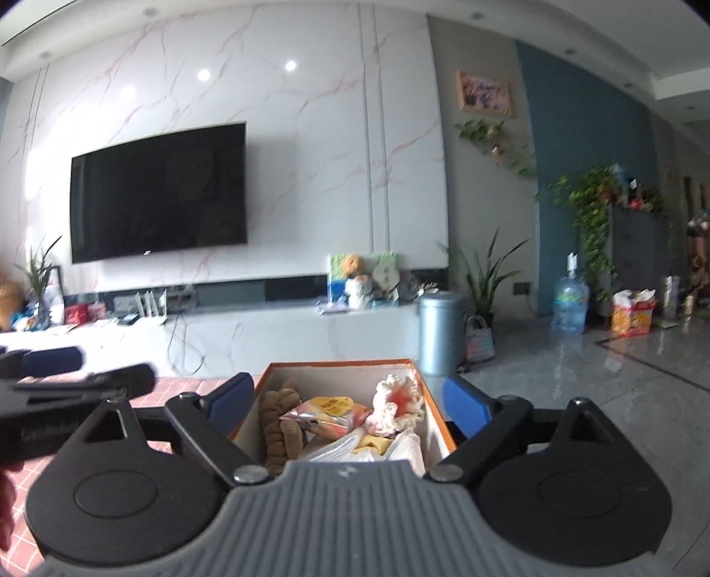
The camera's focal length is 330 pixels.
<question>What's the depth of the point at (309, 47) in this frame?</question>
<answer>156 cm or so.</answer>
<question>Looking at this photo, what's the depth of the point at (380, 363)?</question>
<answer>Maybe 47 cm.</answer>
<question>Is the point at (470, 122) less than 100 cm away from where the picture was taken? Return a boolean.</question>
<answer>false</answer>
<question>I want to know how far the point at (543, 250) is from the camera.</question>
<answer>Its depth is about 203 cm.</answer>
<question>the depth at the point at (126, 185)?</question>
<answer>That's 147 cm.</answer>
